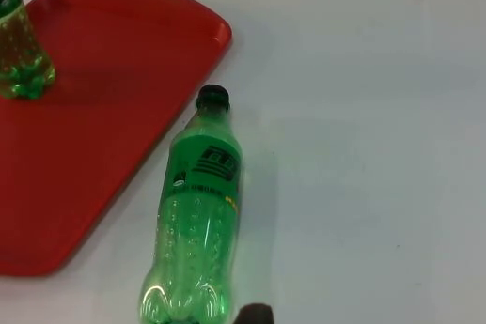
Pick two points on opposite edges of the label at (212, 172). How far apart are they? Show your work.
Physical size ≈ 5.8 cm
Edge pixels: (167, 165), (239, 177)
Size in pixels = √((239 - 167)² + (177 - 165)²) = 73 px
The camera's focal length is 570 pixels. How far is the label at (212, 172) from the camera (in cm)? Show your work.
Depth = focal length · physical size / size in pixels = 570 · 5.8 / 73 = 45.3 cm
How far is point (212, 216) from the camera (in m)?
0.43
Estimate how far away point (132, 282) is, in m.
0.45
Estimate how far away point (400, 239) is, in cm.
46.6
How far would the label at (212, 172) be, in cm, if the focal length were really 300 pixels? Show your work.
Depth = focal length · physical size / size in pixels = 300 · 5.8 / 73 = 23.8 cm
